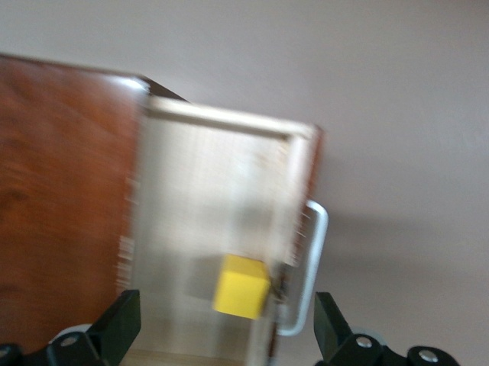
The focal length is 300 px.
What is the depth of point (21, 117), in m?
0.246
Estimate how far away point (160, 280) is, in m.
0.361
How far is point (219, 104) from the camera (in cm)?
44.6
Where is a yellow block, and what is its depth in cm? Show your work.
Pixel: (241, 286)
Edge pixels: (235, 315), (250, 258)
Apparent size = sqrt((250 - 235)^2 + (315 - 258)^2) = 59 px
Actual size: about 6.4 cm
Depth = focal length * actual size / apparent size = 300 * 6.4 / 59 = 32.5 cm
